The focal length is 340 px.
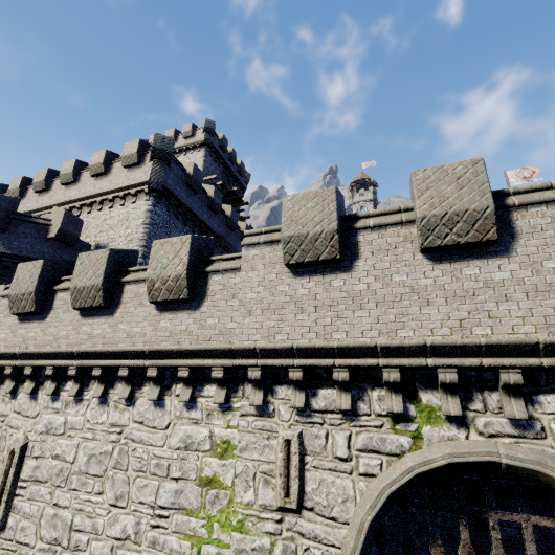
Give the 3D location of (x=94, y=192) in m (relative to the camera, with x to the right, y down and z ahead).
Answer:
(-12.76, -5.94, 22.83)

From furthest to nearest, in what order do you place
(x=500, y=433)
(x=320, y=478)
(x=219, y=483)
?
(x=219, y=483) > (x=320, y=478) > (x=500, y=433)

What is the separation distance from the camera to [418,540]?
26.2 feet

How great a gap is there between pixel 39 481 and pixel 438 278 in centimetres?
1185

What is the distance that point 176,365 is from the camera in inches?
337

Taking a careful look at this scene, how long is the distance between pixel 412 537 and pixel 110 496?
7106 millimetres

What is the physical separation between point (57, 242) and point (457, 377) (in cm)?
2118

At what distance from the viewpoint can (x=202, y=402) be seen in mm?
8385

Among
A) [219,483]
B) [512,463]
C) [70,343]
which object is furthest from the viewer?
[70,343]

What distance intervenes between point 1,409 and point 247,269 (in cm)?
981

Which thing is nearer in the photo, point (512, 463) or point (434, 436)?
point (512, 463)

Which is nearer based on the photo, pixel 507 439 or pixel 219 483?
pixel 507 439

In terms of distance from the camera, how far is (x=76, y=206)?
2310cm

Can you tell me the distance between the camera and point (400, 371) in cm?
710

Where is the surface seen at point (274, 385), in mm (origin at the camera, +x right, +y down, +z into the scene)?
(-76, 2557, 7882)

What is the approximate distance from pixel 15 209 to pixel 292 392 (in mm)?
20301

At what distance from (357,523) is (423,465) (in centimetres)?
162

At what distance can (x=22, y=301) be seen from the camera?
10918 mm

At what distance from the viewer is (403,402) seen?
22.6 feet

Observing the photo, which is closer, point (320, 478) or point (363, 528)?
point (363, 528)

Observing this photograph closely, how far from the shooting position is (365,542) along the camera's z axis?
6101 mm

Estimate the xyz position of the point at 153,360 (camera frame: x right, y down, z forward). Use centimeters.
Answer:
(-336, 225, 887)

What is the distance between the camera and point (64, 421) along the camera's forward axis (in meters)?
9.68
